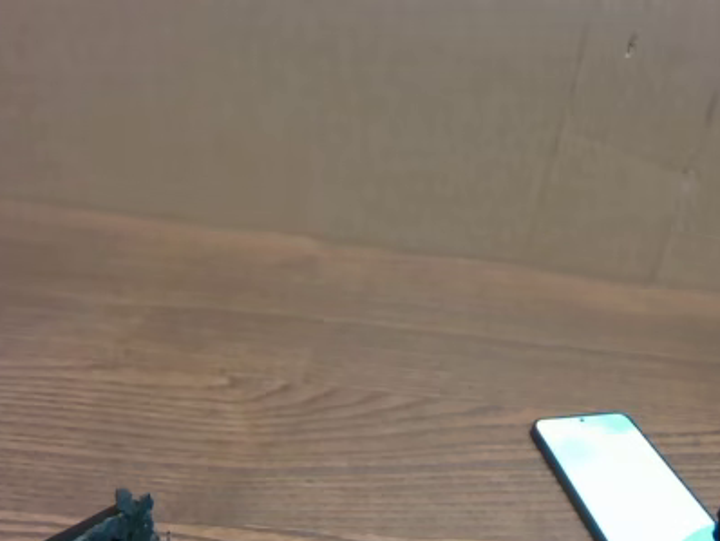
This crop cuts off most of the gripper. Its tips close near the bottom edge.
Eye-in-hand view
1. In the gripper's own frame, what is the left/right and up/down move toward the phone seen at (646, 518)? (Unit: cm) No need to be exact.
Right by 12cm / down by 17cm.
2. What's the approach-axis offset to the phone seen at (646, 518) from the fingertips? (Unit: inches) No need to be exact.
Roughly 7in.
